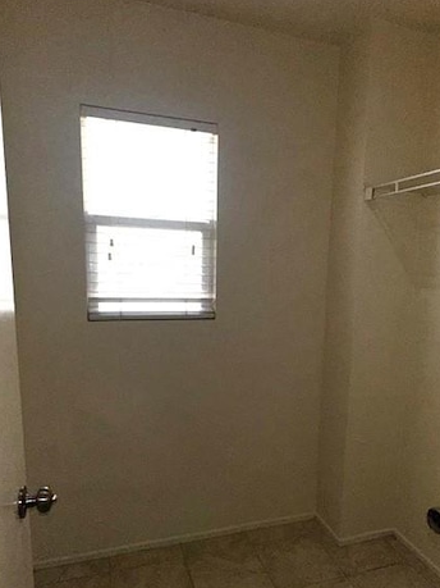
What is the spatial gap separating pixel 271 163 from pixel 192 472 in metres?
1.63

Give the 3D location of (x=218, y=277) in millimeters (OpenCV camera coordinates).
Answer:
(0, -66, 2190)

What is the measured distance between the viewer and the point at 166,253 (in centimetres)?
214

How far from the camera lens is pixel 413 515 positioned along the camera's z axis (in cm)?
208

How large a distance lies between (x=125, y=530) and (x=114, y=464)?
0.37m

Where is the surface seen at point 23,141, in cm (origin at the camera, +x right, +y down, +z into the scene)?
(-79, -60, 194)

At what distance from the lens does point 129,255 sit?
6.90 feet

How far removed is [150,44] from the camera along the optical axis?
6.80 ft

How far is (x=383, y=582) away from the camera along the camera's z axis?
6.11 ft

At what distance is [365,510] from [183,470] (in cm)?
101

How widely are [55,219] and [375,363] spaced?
1.65m

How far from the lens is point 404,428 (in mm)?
2199

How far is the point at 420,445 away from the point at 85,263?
1.85 meters

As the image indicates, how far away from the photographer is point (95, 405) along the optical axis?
2086 mm

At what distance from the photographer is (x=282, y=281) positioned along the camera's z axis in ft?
7.54

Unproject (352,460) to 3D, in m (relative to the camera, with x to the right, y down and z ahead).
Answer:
(0.70, 0.88, 2.16)

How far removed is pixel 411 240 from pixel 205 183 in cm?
106

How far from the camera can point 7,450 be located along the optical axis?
0.89m
